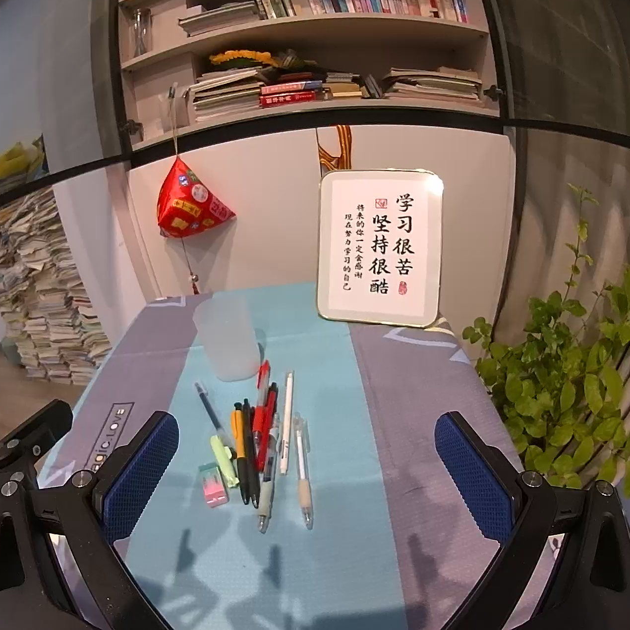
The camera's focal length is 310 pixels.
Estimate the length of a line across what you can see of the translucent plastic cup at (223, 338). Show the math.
Actual size ~ 7.0 cm
Opposite edges: (201, 344), (254, 330)
Size in the image = sqrt((254 - 201)**2 + (344 - 330)**2) = 55 px
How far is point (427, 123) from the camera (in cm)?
59.8
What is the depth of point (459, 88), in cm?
59.9
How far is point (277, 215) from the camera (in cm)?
73.5
